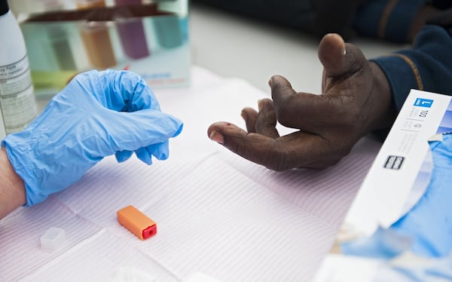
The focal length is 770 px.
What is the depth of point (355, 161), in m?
0.668
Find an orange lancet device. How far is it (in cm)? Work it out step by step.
Position in the image: (136, 222)
Edge pixels: (118, 210), (154, 234)
Size in pixels = sqrt((154 - 118)**2 + (234 - 210)**2) = 43 px
Actual size ~ 3.3 cm
Depth = focal length * actual size / size in pixels = 770 * 3.3 / 43 = 59.1 cm
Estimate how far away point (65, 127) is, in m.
0.593
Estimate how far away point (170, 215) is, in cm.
61.0
